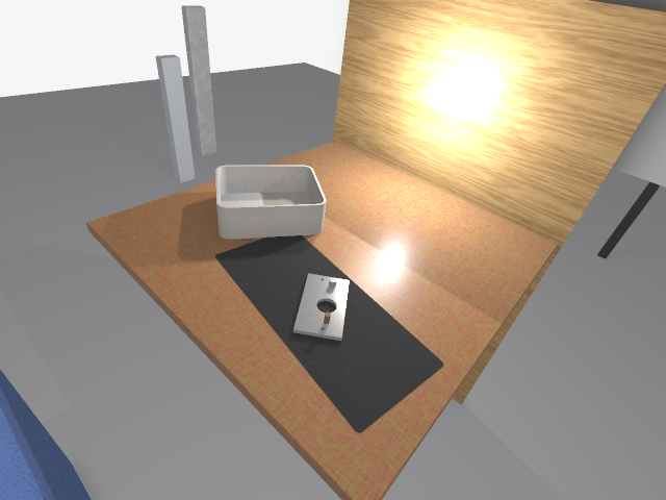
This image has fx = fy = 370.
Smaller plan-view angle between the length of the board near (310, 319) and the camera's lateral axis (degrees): 83
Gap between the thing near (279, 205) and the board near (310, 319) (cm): 15.3
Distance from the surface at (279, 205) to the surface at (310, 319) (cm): 30.0
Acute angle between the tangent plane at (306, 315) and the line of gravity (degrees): 90
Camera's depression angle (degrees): 38
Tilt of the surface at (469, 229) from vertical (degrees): 90
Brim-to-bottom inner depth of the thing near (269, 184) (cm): 8.4
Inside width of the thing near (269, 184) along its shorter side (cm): 20.4
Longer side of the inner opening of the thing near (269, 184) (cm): 25.2
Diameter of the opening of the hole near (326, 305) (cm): 4.1
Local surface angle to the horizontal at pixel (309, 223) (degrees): 90
